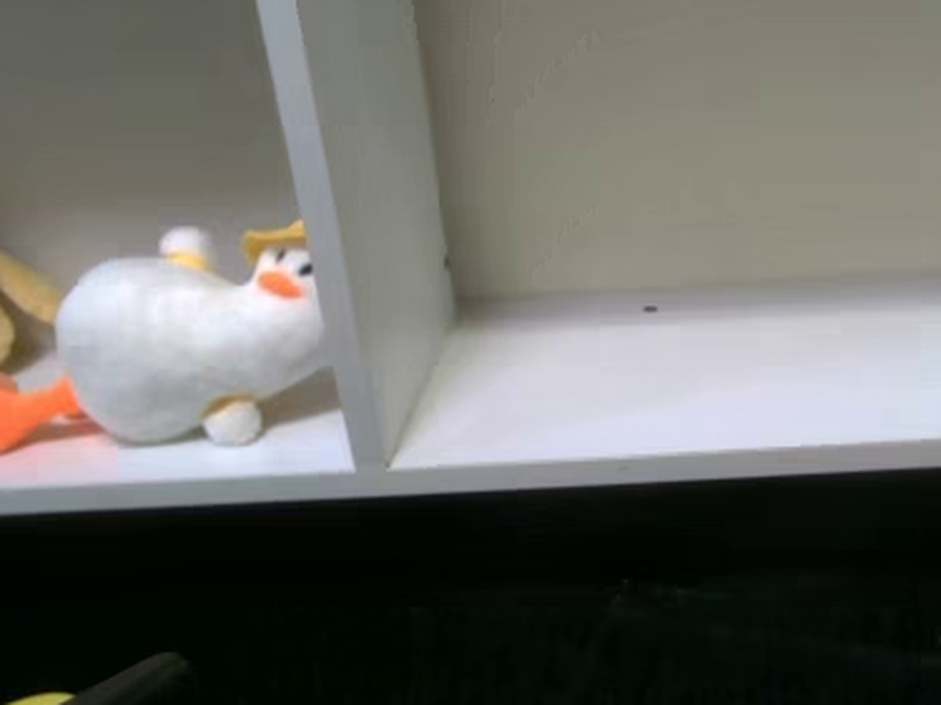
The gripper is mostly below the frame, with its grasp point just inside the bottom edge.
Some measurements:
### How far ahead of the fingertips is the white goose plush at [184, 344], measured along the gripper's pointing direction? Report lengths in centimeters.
22 cm

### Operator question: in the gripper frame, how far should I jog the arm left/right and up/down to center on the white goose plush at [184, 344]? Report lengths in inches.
left 6 in; down 2 in

